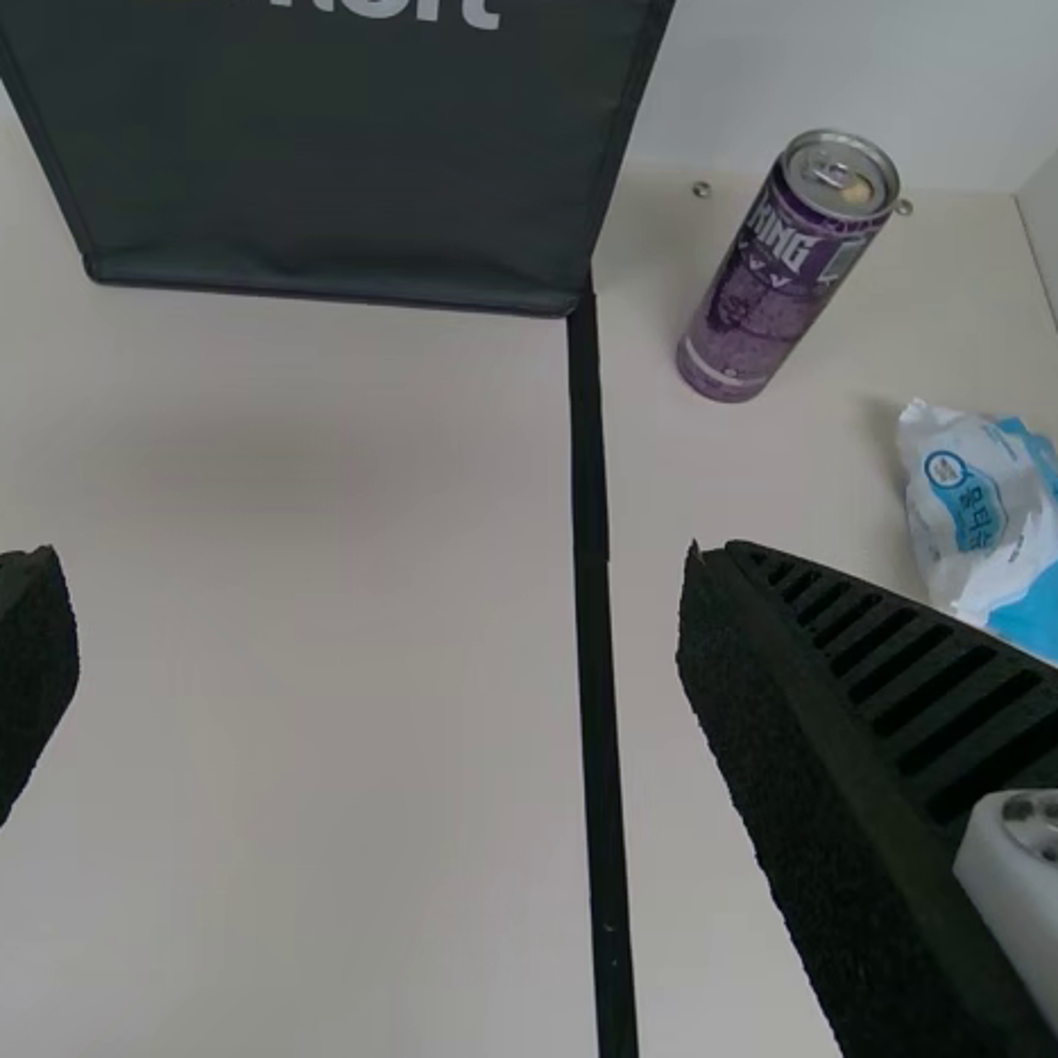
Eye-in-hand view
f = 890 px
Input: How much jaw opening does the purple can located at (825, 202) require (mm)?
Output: Looks like 54 mm.
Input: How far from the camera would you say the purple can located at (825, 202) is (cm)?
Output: Roughly 39.5 cm from the viewpoint.
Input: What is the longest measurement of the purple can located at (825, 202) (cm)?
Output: Around 15.3 cm long.
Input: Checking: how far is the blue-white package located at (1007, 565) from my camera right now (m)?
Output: Roughly 0.430 m.
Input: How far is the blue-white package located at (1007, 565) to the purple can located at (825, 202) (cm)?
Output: About 19.8 cm.
